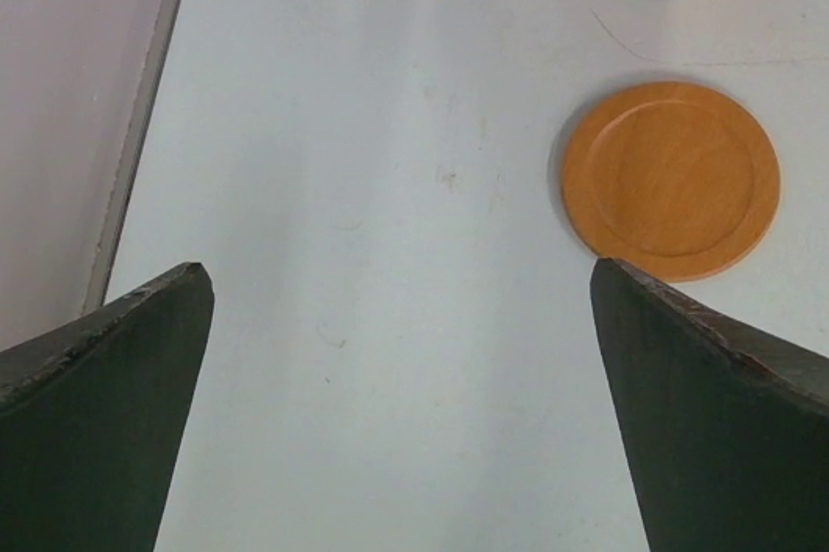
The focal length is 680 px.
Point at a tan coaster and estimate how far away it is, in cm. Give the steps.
Pixel: (670, 180)
Edges: (566, 139), (774, 217)
Size in the image = √((774 − 566)² + (217 − 139)²) = 222 px
True size ≈ 9.2 cm
Depth = focal length × true size ÷ size in the image = 680 × 9.2 ÷ 222 = 28.2 cm
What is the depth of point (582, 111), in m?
0.313
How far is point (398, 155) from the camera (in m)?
0.329
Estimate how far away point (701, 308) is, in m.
0.111
